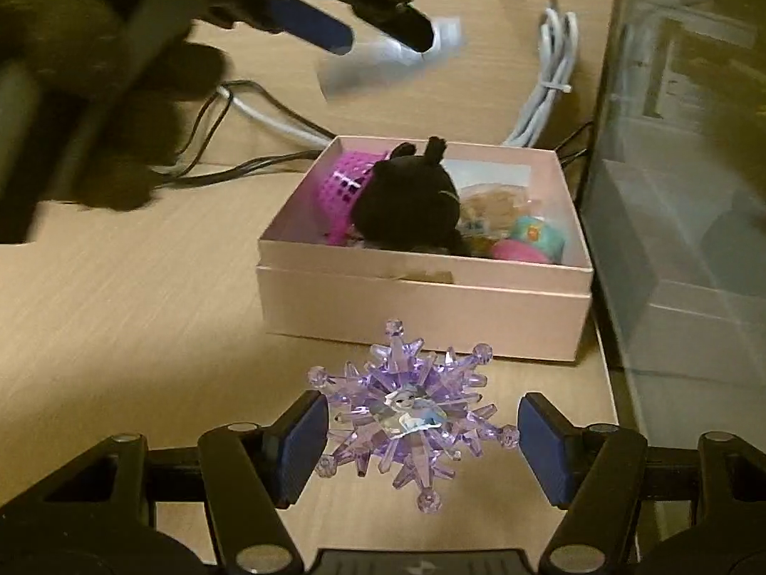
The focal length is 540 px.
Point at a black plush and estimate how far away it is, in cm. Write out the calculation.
Position in the image: (407, 209)
Opposite edges: (351, 212), (457, 194)
Size in the image = sqrt((457 - 351)^2 + (212 - 194)^2) = 108 px
Physical size ≈ 7.5 cm
Distance from the camera = focal length * physical size / size in the image = 540 * 7.5 / 108 = 37.5 cm
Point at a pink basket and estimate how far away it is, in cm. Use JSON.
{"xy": [340, 189], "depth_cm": 38.7}
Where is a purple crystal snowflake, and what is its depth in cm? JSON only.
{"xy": [404, 411], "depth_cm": 14.4}
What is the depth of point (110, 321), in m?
0.319
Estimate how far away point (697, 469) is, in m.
0.078
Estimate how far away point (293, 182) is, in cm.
52.3
